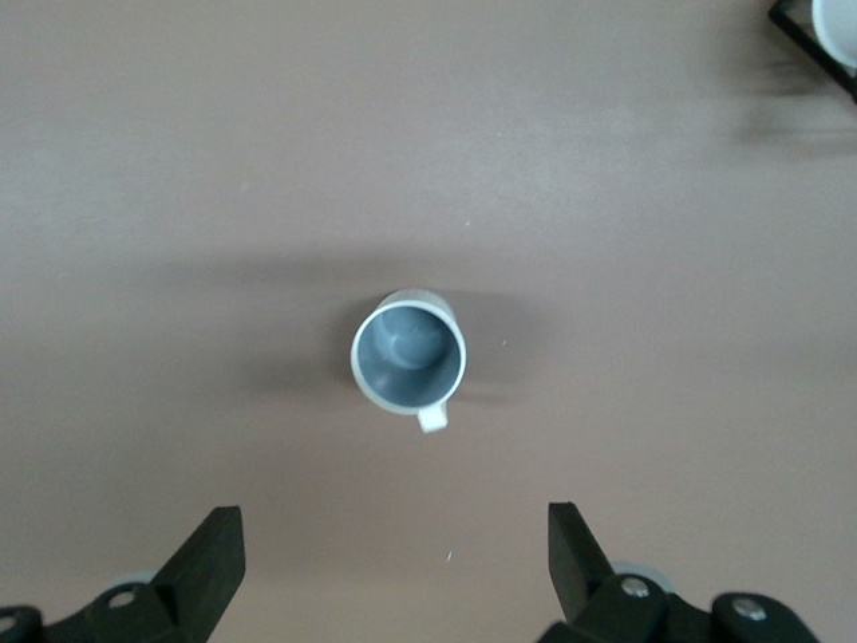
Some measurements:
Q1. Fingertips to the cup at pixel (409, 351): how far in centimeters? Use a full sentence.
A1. The cup at pixel (409, 351) is located 30.6 centimetres from the end effector's fingertips.

